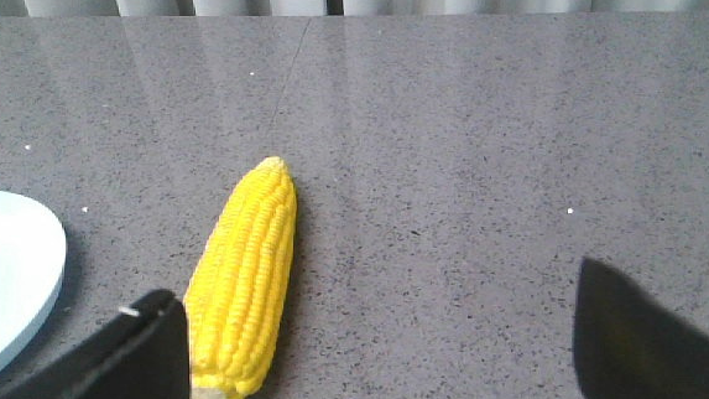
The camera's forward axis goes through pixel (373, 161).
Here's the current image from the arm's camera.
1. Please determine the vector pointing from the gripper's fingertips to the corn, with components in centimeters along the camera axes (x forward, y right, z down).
18.6, -7.1, 3.4
